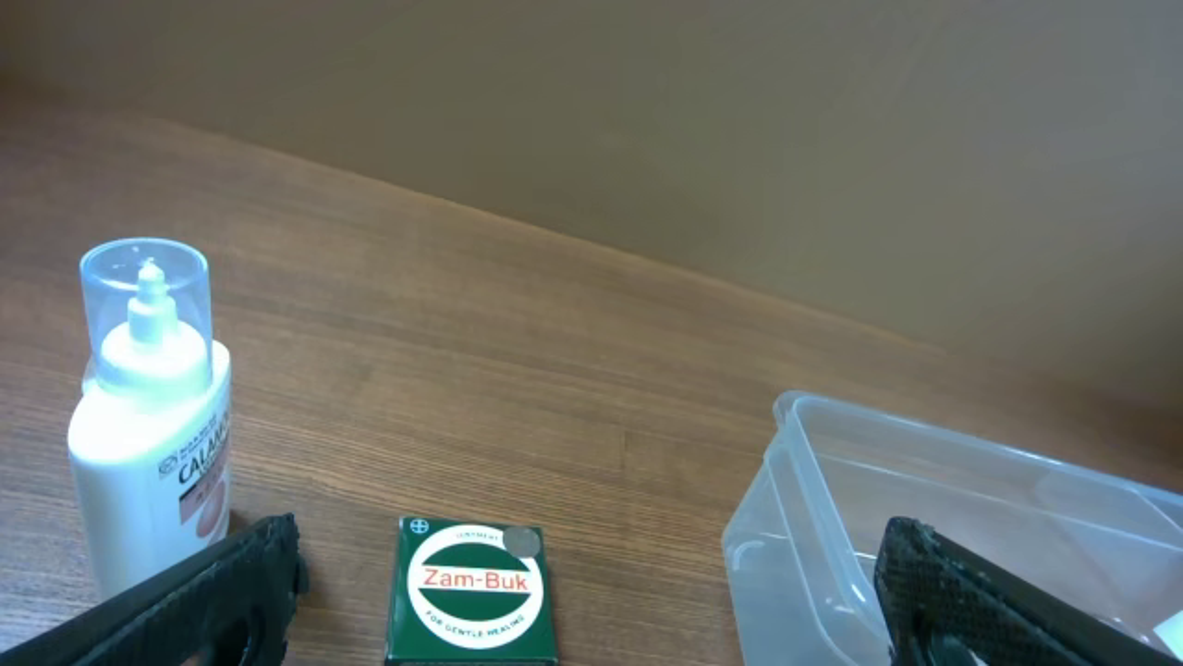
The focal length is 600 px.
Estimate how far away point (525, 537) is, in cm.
27.0
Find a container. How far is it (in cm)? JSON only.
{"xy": [1069, 526], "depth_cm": 34.5}
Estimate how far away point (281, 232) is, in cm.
46.1
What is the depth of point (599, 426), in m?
0.389
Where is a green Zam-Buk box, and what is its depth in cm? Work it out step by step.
Location: (470, 594)
Edges: (392, 592), (549, 592)
Apparent span = 549 - 392 = 157 px
Real span: about 6.3 cm
Depth = focal length * real span / apparent span = 600 * 6.3 / 157 = 24.1 cm
